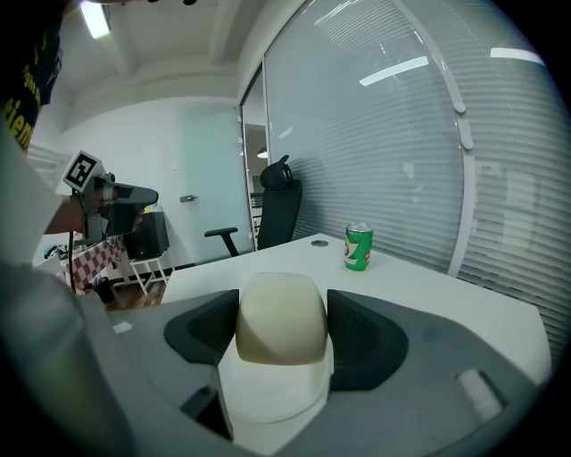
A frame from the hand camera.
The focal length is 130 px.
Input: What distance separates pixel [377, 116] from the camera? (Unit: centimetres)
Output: Somewhere near 32.2 cm.
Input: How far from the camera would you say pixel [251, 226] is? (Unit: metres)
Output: Somewhere near 1.992 m.
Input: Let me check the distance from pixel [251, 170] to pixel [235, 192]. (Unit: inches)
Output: Just about 19.4 in.
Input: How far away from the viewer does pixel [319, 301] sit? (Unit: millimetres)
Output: Roughly 79 mm from the viewpoint.
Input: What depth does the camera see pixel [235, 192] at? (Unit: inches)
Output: 71.0 in or so.
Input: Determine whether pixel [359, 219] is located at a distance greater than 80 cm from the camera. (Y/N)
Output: N.
